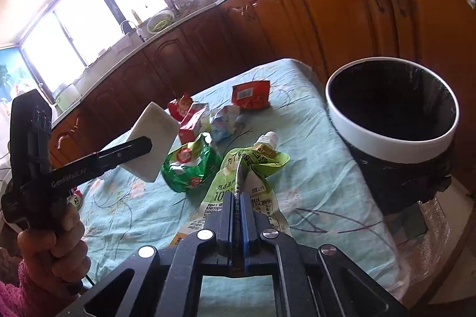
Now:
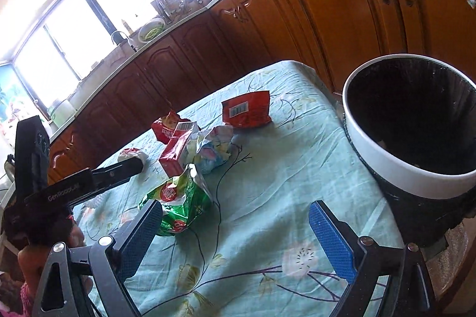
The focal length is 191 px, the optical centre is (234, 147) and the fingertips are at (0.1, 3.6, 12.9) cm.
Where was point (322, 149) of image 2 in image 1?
[309, 125]
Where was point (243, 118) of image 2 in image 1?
[248, 101]
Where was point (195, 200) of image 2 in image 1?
[209, 161]
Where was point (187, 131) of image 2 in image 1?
[201, 109]
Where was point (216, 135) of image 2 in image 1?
[226, 112]
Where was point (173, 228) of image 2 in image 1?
[190, 184]
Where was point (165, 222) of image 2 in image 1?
[182, 180]
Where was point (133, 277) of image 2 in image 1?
[143, 231]
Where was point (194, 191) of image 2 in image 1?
[209, 154]
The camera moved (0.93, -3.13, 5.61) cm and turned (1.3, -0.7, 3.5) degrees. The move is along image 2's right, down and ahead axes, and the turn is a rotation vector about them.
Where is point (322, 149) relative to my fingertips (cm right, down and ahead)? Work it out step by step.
In image 1: (309, 125)
Lens distortion: too large to triangulate
Depth ≈ 17.4 cm
Right of the camera ≈ 8.8 cm
Down from the camera ≈ 0.2 cm
From the fingertips = (right, down, depth) − fingertips = (8.8, 0.2, 17.4) − (0.1, 3.6, 12.9) = (8.7, -3.4, 4.5) cm
Would closing now pinch that exact spot? no
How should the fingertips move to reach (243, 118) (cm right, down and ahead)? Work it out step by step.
In image 1: (248, 101)
Lens distortion: too large to triangulate
Depth ≈ 23.9 cm
Right of the camera = (x − centre x) × depth ÷ focal length = (243 − 234) × 23.9 ÷ 191 = 1.1 cm
Down from the camera = (y − centre y) × depth ÷ focal length = (118 − 147) × 23.9 ÷ 191 = -3.6 cm
From the fingertips = (right, down, depth) − fingertips = (1.1, -3.6, 23.9) − (0.1, 3.6, 12.9) = (1.0, -7.2, 11.0) cm
Would closing now pinch that exact spot? no
